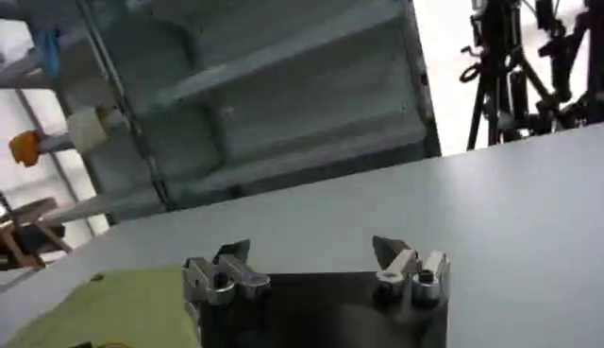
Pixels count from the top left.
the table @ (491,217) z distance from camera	294 mm
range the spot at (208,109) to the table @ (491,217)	1374 mm
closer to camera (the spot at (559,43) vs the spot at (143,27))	the spot at (559,43)
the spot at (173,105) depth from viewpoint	1263 mm
